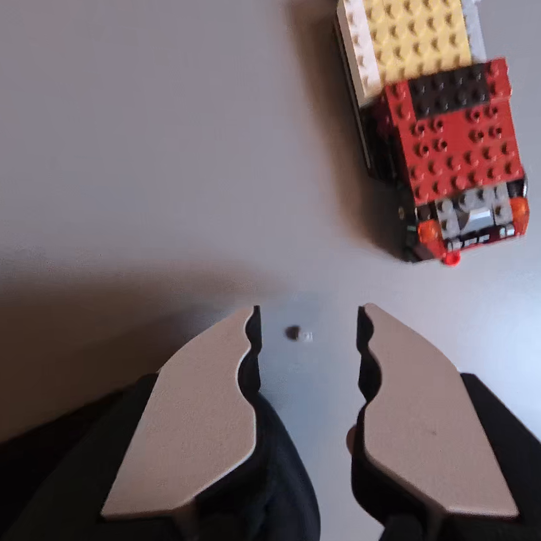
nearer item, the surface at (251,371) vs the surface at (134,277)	surface at (251,371)
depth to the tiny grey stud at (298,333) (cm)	16.9
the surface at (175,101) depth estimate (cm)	17.7
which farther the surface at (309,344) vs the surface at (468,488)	surface at (309,344)
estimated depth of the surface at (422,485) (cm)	5.7
